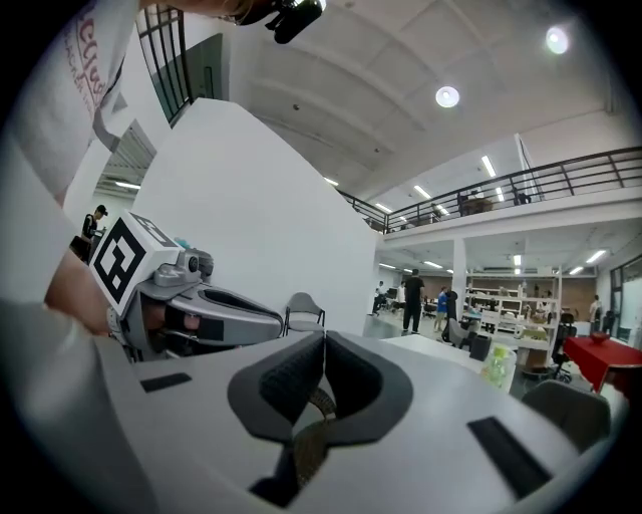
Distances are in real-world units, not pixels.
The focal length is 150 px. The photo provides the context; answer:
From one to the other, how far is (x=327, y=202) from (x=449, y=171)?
503.6 centimetres

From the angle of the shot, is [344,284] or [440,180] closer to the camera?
[344,284]

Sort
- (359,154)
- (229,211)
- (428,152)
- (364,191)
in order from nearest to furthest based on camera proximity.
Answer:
(229,211) → (428,152) → (359,154) → (364,191)

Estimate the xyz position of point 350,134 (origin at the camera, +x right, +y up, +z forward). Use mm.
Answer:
(948, 4479, 4564)

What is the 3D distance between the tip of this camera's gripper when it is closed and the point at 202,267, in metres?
1.420

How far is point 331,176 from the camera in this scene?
6.968 metres

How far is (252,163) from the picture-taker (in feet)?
6.221

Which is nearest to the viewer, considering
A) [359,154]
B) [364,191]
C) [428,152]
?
[428,152]

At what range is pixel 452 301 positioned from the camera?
213.2 centimetres

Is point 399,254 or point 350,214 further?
point 399,254

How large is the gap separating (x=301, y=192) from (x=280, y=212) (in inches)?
18.52

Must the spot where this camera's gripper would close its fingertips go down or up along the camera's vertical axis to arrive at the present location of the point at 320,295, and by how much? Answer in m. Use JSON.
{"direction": "down", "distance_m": 0.522}

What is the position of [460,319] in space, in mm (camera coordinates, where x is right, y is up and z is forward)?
(2787, -1268, 2346)

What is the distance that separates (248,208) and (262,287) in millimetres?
1089

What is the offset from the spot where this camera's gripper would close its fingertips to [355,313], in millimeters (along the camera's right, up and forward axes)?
(546, -915, 2398)

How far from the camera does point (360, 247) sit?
102.44 inches

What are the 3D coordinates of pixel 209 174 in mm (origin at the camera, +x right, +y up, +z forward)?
(-1597, 1158, 1648)

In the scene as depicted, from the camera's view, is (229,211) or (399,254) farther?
(399,254)

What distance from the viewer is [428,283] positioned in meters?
7.195

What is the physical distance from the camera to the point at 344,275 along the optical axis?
96.14 inches

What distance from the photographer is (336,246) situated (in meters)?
2.401

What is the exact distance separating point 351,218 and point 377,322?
3253mm

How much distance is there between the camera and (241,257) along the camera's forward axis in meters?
1.827

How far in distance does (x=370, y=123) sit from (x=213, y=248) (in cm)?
576.2

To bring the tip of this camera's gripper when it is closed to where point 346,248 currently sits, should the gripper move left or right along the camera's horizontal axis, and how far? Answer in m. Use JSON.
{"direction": "right", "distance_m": 0.373}

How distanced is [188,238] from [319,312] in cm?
200.6

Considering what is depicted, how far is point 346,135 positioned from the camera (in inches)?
182.44
